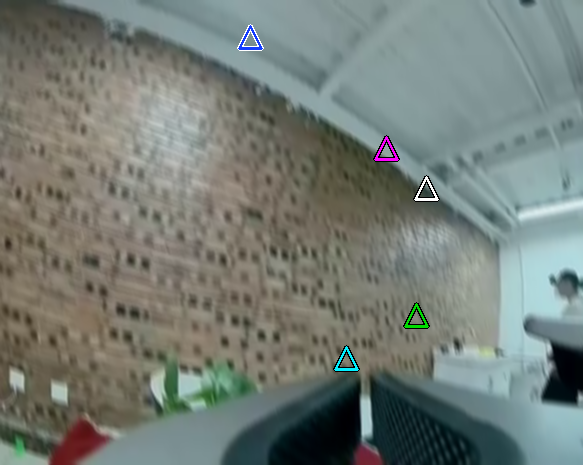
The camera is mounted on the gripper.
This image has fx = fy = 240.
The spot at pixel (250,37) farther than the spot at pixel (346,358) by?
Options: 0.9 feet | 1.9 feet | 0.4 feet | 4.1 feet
0.9 feet
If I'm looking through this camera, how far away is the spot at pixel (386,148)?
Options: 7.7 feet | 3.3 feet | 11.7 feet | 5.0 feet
7.7 feet
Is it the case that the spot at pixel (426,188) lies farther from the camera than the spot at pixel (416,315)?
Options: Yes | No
Yes
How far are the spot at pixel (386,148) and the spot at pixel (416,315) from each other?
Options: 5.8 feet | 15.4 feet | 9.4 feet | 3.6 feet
5.8 feet
